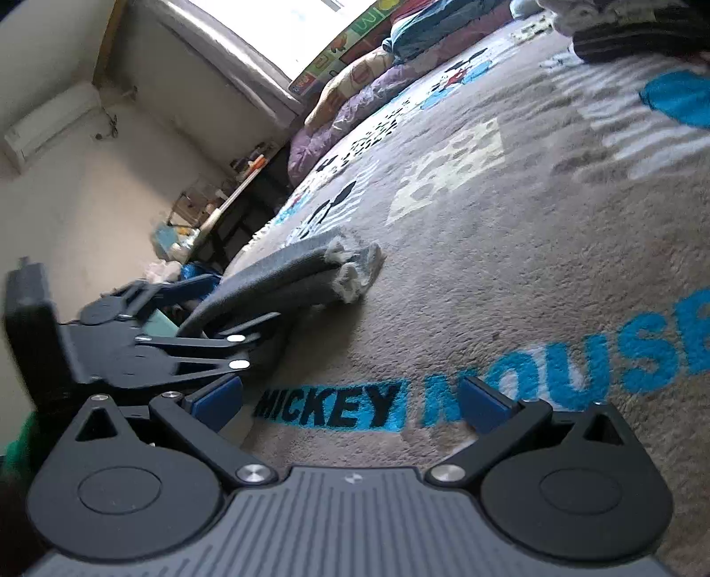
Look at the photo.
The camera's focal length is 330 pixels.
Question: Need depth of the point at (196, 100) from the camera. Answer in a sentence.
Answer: The camera sees the point at (196, 100) at a depth of 67.8 in.

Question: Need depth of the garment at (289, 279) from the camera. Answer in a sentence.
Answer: The camera sees the garment at (289, 279) at a depth of 10.2 in.

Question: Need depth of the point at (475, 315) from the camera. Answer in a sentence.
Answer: The camera sees the point at (475, 315) at a depth of 6.3 in.

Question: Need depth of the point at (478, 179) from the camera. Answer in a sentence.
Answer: The camera sees the point at (478, 179) at a depth of 9.4 in.

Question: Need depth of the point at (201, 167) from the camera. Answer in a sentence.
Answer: The camera sees the point at (201, 167) at a depth of 81.7 in.

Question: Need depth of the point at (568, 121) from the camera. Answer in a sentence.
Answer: The camera sees the point at (568, 121) at a depth of 7.3 in.

